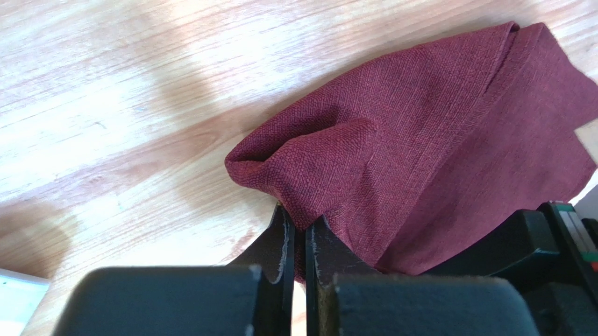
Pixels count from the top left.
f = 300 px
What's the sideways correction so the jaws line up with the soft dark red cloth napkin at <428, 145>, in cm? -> right by 6.8 cm
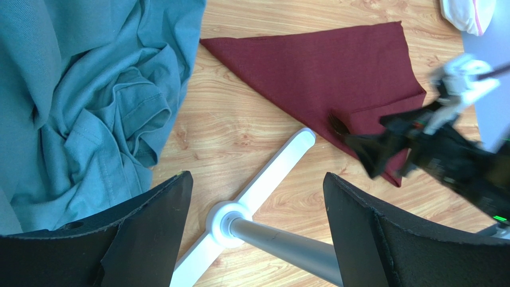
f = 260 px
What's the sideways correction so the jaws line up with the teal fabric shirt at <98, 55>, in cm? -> left by 17.8 cm
